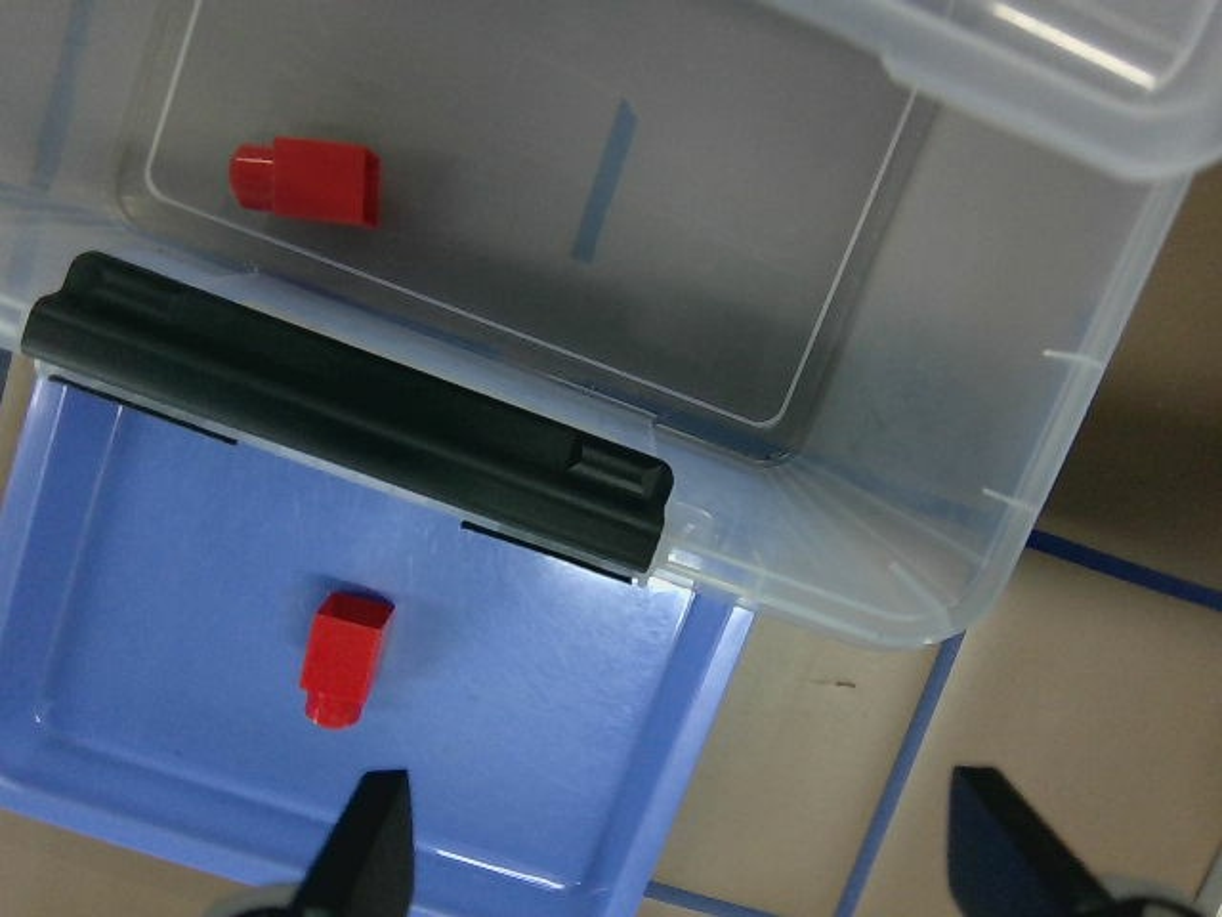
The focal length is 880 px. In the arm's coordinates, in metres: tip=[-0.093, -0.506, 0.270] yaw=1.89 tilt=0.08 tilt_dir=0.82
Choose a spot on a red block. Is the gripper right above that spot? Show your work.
Red block: at (302, 180)
Going straight down, the gripper lands at: (644, 596)
Error right in the image ≈ -0.129 m
Error up in the image ≈ 0.138 m
Image right, in the arm's axes = (cos(yaw), sin(yaw)) = (cos(1.89), sin(1.89)) = (-0.314, 0.949)
Image up, in the arm's axes = (-sin(yaw), cos(yaw)) = (-0.949, -0.314)
Move = error right · image right + error up · image up = -0.129 · (-0.314, 0.949) + 0.138 · (-0.949, -0.314) = (-0.090, -0.166) m
Target = tip + move = (-0.093, -0.506) + (-0.090, -0.166) = (-0.183, -0.672) m
Length of the move = √((-0.090)² + (-0.166)²) = 0.189 m
Lined up (within 0.02 m)? 0.189 ≥ 0.02, so no
